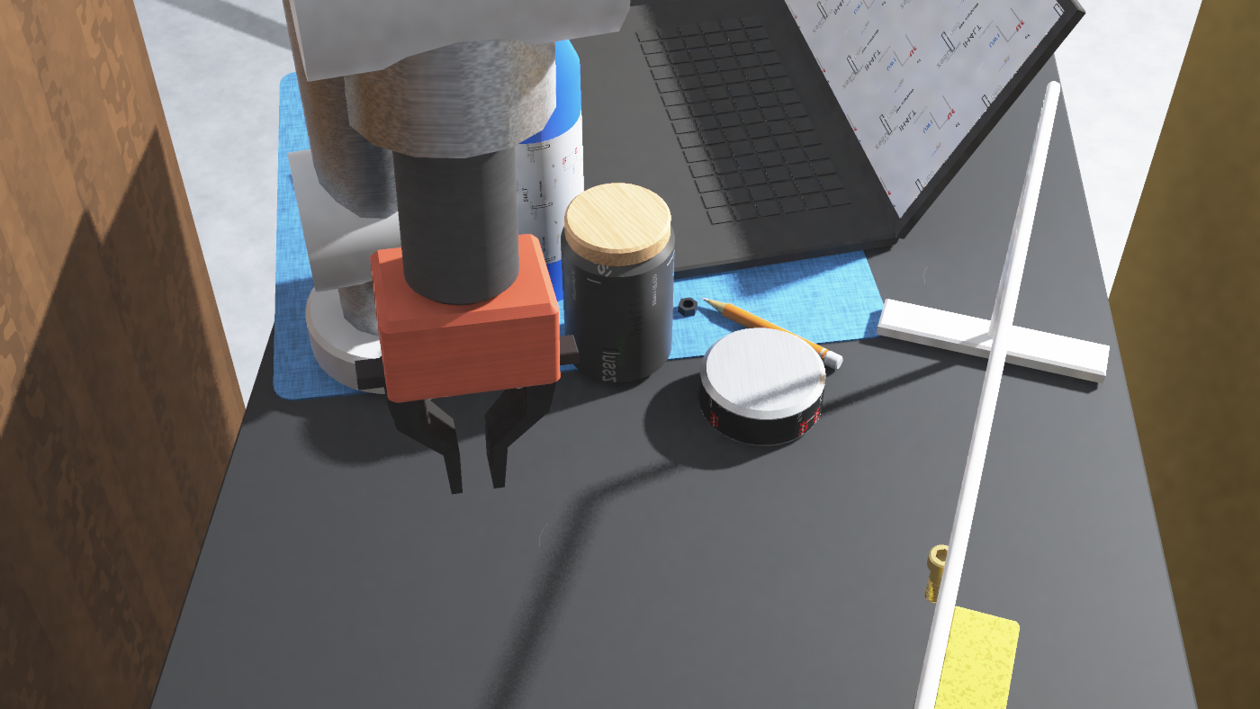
<question>What's the distance from my viewpoint to the bolt? A rough figure will do.</question>
<answer>814 millimetres</answer>
<question>how wide the can near column 761, row 386 is? A rough figure will do.</question>
<answer>83 millimetres</answer>
